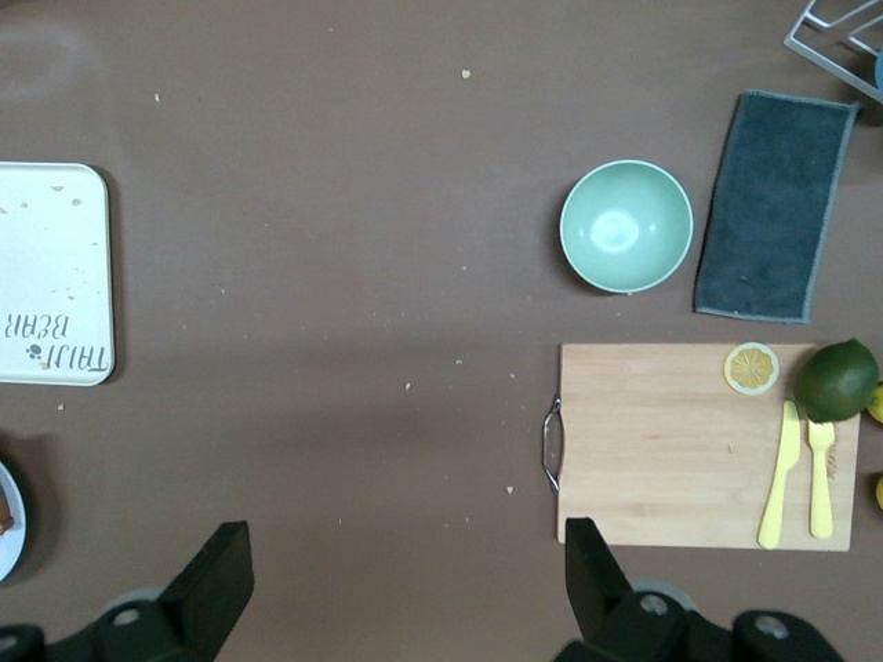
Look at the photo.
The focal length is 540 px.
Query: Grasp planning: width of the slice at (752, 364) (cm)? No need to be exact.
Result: about 6 cm
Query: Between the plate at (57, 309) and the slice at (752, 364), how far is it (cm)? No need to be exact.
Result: about 82 cm
